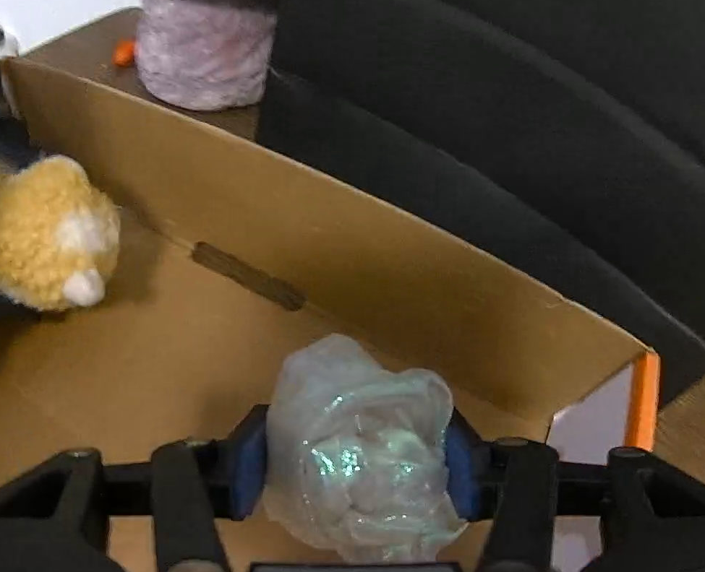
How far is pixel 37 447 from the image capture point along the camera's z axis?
0.175 m

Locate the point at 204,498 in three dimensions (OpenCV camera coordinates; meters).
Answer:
(-0.022, 0.032, 0.074)

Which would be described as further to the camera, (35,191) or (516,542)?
(35,191)

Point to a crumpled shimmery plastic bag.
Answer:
(364, 455)

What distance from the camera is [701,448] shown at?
236 millimetres

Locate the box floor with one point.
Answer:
(137, 347)

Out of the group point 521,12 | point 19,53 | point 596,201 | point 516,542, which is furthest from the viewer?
point 19,53

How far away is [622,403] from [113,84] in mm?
344

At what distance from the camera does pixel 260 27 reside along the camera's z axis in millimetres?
279

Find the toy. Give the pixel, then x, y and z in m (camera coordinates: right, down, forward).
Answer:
[18, 227], at (-0.124, -0.022, 0.172)

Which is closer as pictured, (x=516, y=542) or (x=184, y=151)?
(x=516, y=542)

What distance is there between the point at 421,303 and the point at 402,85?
93 mm

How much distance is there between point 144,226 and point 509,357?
17.7 cm

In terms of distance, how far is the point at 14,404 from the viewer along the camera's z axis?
18.1 centimetres

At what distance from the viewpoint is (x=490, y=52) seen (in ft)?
0.615

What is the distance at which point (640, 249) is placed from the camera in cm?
19.5

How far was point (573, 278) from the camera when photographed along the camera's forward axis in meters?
0.221

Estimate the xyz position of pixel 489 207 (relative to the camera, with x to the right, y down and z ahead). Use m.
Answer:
(0.060, -0.034, 0.228)

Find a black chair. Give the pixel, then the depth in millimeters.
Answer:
[570, 22], 162 millimeters

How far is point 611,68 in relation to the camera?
0.537ft

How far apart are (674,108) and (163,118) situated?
192 mm
